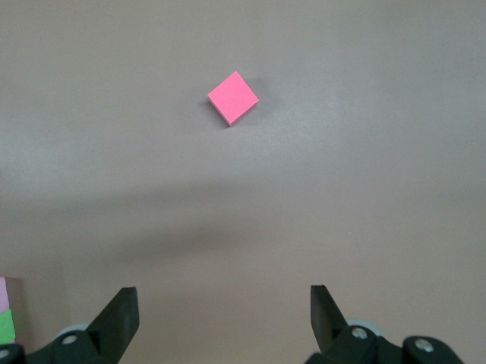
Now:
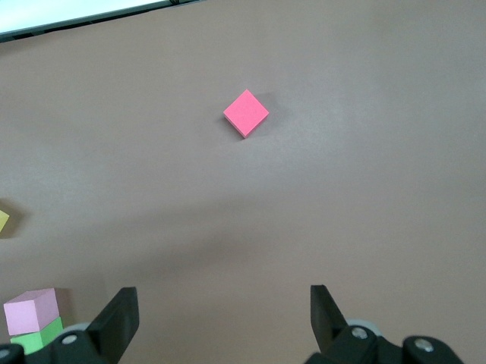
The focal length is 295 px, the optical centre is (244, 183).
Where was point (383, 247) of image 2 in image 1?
[368, 254]
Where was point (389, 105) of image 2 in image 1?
[389, 104]
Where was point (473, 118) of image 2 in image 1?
[474, 125]
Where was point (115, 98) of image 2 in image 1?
[86, 68]
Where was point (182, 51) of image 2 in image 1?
[167, 21]
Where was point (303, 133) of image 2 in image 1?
[294, 125]
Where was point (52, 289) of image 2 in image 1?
[2, 278]
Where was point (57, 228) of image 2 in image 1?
[11, 211]
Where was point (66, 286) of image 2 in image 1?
[18, 275]
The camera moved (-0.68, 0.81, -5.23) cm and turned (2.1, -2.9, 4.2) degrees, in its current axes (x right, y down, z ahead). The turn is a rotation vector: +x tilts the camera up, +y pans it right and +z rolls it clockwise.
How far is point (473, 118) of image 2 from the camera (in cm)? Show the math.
Same point in image 1: (474, 125)
Lens distortion: small
Corrected for the turn = (474, 125) rotated by (-2.1, 2.9, -4.2) degrees = (492, 116)
Parallax in x = 492 - 473 = 19 px
Pixels from centre = 492 - 244 = 248 px
Depth = (focal length * move right - pixels from centre * move ahead) / parallax = (295 * (-0.68) - 248 * (-5.23)) / 19 = (-200.6 - (-1297.04)) / 19 = 1096.44 / 19 = 57.7 cm
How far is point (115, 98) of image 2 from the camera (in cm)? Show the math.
Same point in image 1: (86, 68)
Lens distortion: small
Corrected for the turn = (86, 68) rotated by (-2.1, 2.9, -4.2) degrees = (99, 94)
Parallax in x = 99 - 115 = -16 px
Pixels from centre = 99 - 244 = -145 px
Depth = (focal length * move right - pixels from centre * move ahead) / parallax = (295 * (-0.68) - (-145) * (-5.23)) / (-16) = (-200.6 - 758.35) / (-16) = -958.95 / (-16) = 59.9 cm
